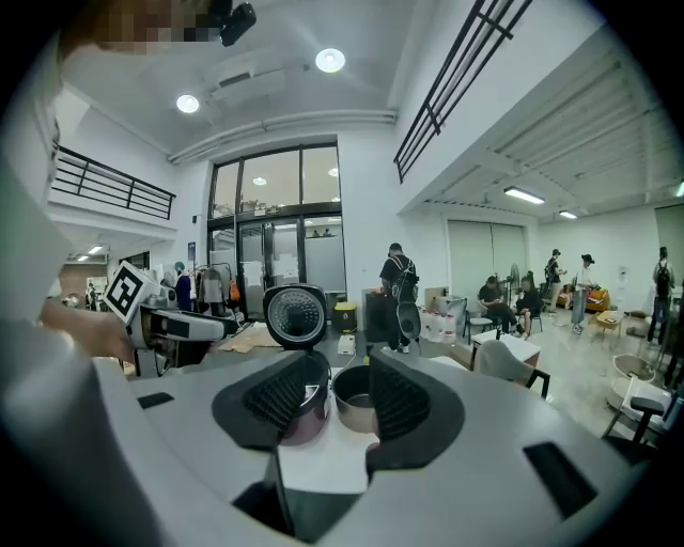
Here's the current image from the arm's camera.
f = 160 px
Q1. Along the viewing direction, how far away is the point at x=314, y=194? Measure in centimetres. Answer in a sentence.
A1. The distance between the lens and the point at x=314, y=194 is 351.7 cm.

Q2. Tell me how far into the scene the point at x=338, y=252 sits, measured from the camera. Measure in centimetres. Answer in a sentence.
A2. The z-distance from the camera to the point at x=338, y=252 is 354.8 cm.

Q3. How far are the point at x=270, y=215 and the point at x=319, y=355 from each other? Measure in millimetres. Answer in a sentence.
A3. The vector from the point at x=270, y=215 to the point at x=319, y=355 has a length of 3589 mm.

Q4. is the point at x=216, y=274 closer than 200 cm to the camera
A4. no

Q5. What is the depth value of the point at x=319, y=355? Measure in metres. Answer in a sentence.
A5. The distance between the lens and the point at x=319, y=355 is 0.605 m.

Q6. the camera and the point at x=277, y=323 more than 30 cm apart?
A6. yes

